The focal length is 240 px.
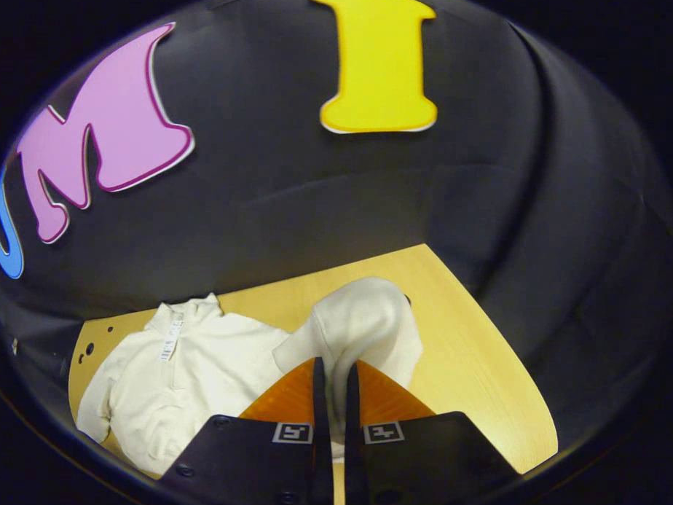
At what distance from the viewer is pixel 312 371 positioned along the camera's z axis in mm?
118

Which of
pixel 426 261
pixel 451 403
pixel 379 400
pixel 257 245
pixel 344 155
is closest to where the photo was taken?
pixel 379 400

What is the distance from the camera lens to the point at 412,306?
15.44 inches

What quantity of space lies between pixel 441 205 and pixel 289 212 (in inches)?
12.30

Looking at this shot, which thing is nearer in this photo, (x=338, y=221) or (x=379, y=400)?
(x=379, y=400)

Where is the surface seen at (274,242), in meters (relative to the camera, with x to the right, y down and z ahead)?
(-0.112, -0.021, 0.415)

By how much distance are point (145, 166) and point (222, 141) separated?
0.118m

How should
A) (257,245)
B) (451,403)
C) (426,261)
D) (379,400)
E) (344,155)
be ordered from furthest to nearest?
(426,261) → (257,245) → (344,155) → (451,403) → (379,400)

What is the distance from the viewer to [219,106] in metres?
0.212

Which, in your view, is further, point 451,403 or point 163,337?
point 163,337

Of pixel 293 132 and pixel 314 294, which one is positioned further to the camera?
pixel 314 294

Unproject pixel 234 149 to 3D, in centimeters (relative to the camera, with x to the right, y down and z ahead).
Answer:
(-13.9, -16.3, 27.0)

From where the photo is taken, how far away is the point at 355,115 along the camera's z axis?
10.73 inches

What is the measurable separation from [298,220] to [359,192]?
0.117 m

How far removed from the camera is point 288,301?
17.71 inches

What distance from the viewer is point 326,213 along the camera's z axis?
0.400 meters

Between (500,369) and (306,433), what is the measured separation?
13.58 inches

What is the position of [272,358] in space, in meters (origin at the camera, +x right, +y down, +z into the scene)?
(-0.104, 0.197, 0.334)

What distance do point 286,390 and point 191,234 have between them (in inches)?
14.12

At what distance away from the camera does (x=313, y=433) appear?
59 mm

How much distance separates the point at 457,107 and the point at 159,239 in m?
0.600

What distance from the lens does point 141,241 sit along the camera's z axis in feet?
1.041

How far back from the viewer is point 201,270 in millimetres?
413
